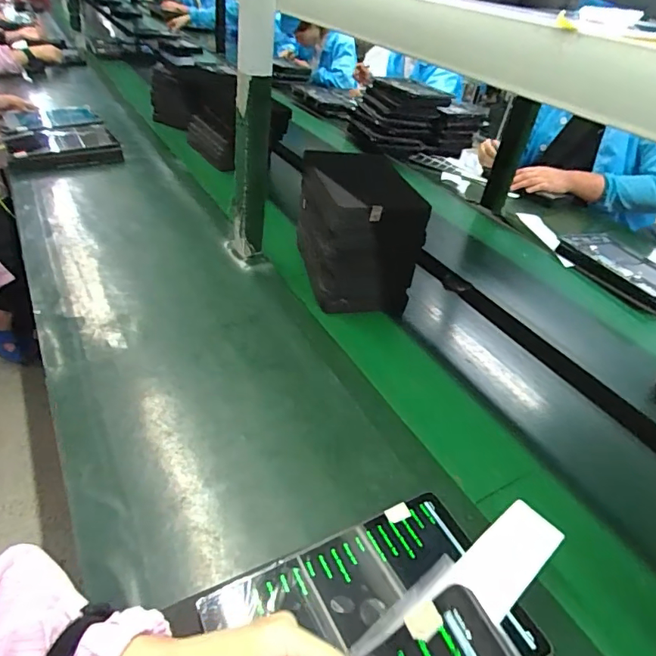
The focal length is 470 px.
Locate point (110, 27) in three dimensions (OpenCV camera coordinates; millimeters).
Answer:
(-902, -1242, 1917)

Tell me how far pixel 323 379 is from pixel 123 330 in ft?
0.987

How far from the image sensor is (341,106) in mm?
1672

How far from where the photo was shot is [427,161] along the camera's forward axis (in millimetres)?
1526

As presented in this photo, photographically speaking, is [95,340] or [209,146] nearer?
[95,340]

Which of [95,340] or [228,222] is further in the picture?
[228,222]

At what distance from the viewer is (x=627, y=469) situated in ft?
2.358

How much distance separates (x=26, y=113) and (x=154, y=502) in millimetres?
1036

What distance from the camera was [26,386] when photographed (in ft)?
4.403

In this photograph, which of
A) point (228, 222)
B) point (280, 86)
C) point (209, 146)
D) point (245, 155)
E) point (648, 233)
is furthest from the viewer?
point (280, 86)

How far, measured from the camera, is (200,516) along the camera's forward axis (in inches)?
20.14

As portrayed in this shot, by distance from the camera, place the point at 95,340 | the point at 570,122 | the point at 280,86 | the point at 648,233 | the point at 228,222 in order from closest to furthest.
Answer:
the point at 95,340, the point at 228,222, the point at 648,233, the point at 570,122, the point at 280,86

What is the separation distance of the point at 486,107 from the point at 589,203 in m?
0.460

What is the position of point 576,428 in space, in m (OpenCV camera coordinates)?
(0.394, 0.160, 0.765)

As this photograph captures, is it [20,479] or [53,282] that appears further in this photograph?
[20,479]

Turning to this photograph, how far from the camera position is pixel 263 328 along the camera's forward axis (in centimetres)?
74.7

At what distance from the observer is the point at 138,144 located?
1111mm

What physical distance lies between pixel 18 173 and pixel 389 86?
1010 mm

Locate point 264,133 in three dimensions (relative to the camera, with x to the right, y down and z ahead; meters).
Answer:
(-0.098, -0.299, 0.721)

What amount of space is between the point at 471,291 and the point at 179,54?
1.572 m

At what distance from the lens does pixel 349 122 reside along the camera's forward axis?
1.614 metres

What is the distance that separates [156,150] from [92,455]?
0.838 metres

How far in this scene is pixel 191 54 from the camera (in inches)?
72.32
